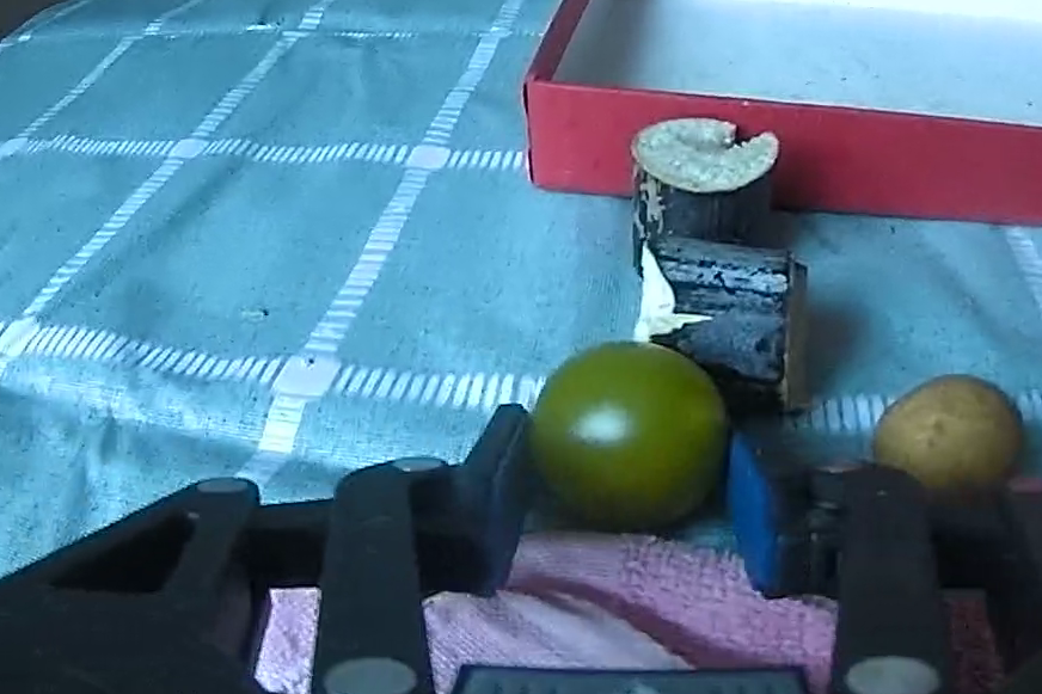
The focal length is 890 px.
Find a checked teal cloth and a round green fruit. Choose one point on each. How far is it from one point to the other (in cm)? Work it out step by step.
Checked teal cloth: at (122, 195), depth ≈ 26.0 cm
Round green fruit: at (630, 434), depth ≈ 13.8 cm
Offset in the image plane ≈ 17.3 cm
Depth offset = 26.0 − 13.8 = 12.2 cm
Total distance = √(offset in the image plane² + depth offset²) = √(17.3² + 12.2²) = 21.2 cm
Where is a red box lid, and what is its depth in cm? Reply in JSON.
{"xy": [899, 171], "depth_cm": 23.9}
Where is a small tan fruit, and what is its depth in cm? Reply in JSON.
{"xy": [947, 434], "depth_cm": 15.0}
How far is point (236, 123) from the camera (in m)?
0.305
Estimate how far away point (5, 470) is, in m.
0.158
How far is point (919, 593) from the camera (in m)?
0.073
